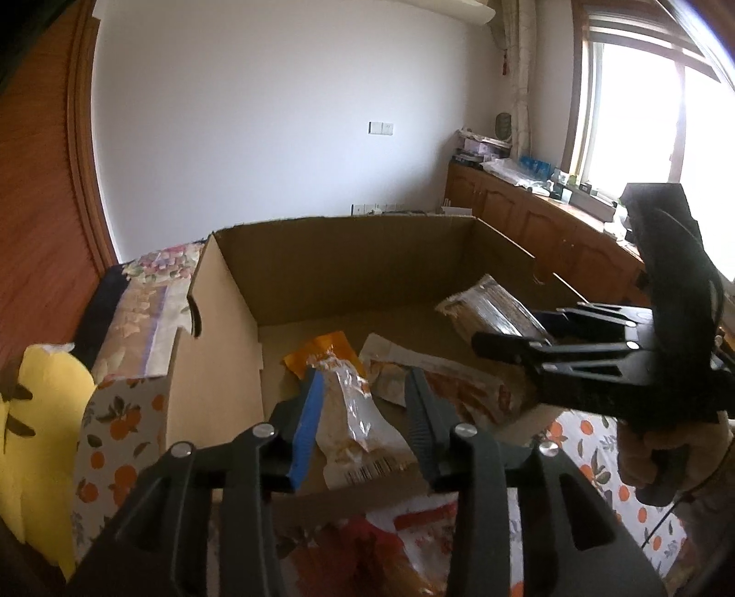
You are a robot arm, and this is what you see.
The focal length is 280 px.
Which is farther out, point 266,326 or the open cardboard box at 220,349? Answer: point 266,326
